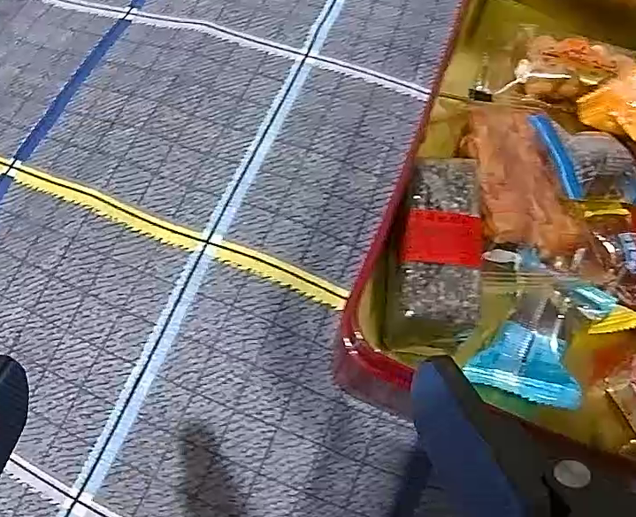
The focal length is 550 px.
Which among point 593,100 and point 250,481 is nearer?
point 250,481

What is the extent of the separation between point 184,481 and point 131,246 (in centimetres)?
9.4

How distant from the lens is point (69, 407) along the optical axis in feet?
0.58

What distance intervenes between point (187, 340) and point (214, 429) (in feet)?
0.11

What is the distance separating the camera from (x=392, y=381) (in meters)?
0.15

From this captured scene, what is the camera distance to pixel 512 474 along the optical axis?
0.258 ft

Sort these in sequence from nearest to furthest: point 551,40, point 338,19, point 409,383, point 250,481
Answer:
point 409,383 < point 250,481 < point 551,40 < point 338,19

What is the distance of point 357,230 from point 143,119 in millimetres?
107

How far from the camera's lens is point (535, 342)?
0.17 meters

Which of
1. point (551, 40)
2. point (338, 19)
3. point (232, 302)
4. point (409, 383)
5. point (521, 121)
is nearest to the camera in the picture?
point (409, 383)

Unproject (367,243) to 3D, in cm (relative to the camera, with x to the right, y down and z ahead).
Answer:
(2.0, -0.6, 21.3)

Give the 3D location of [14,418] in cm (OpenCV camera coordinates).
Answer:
(-5.8, 3.3, 9.2)

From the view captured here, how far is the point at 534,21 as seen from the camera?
270 millimetres

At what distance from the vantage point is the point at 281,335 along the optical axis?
194 mm

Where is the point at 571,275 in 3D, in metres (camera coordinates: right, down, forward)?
(0.094, 0.008, 0.185)

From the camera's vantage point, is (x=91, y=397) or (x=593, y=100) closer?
(x=91, y=397)

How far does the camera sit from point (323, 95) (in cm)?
24.2

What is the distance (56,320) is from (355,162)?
0.451 feet

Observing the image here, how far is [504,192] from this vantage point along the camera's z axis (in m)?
0.20

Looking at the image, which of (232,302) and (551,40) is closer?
(232,302)

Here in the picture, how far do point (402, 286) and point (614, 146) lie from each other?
10.7 cm

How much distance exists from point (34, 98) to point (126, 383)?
15.4cm

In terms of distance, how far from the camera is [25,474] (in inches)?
6.49
